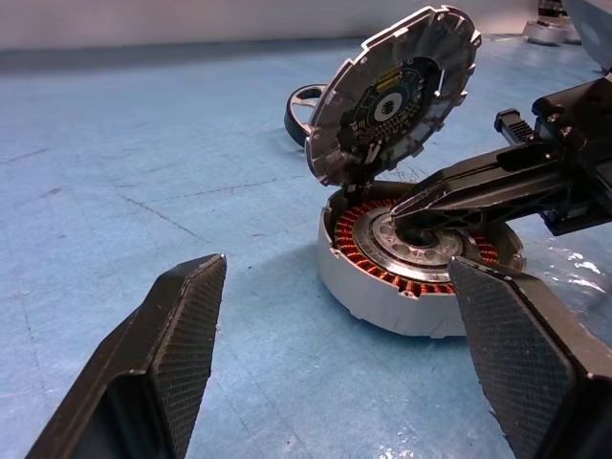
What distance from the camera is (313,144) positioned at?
0.526 feet

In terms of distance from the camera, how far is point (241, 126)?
1.216 ft

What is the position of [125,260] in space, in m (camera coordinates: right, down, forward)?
(-0.100, 0.015, 0.207)

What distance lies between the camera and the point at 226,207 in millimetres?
257

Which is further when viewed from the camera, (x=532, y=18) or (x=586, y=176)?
(x=532, y=18)

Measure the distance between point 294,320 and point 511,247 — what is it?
10.8 centimetres

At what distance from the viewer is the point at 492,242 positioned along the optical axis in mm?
185

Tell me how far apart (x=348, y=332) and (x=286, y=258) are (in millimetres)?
60

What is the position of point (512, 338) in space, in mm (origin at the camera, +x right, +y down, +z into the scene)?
(41, 21, 75)

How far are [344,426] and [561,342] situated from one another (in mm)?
103

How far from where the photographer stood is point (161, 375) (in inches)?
2.50

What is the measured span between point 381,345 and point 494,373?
0.095 metres

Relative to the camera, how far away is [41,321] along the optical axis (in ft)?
0.558

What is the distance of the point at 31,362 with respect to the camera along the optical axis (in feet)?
0.504

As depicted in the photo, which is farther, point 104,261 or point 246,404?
point 104,261

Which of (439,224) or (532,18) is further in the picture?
(532,18)

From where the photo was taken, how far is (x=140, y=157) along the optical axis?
0.307 metres
